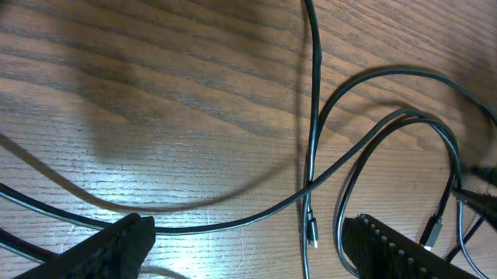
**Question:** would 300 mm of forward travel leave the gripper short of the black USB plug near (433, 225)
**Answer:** Nope

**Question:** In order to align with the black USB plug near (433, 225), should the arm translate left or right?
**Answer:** Right

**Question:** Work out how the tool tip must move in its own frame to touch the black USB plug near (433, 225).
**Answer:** 196 mm to the right, 127 mm down, 128 mm forward

